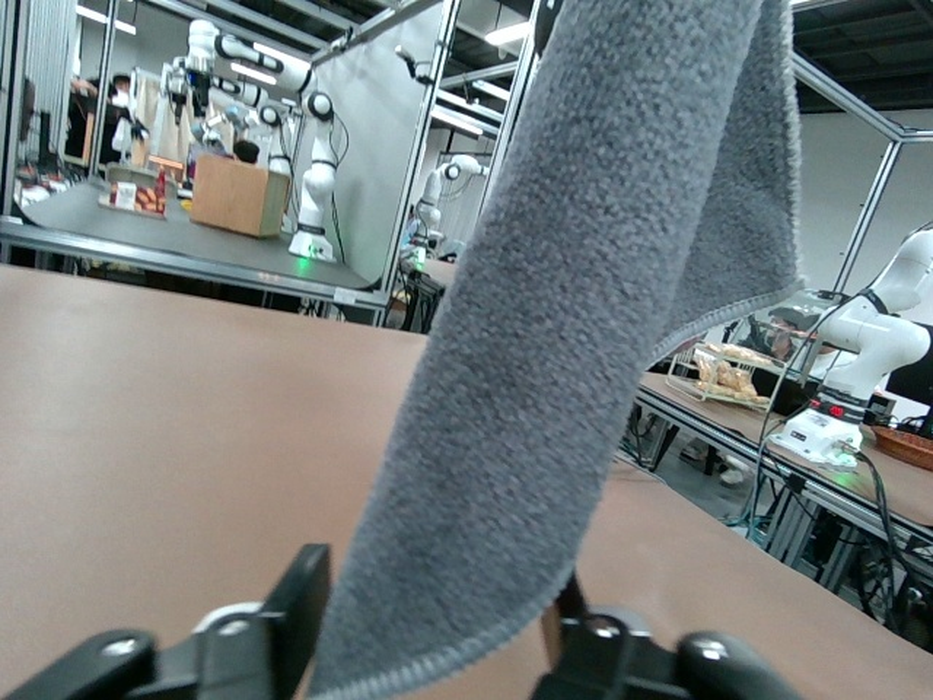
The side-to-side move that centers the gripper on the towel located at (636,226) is 4.5 cm to the right.
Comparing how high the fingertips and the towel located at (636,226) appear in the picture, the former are lower.
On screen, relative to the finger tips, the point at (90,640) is lower.
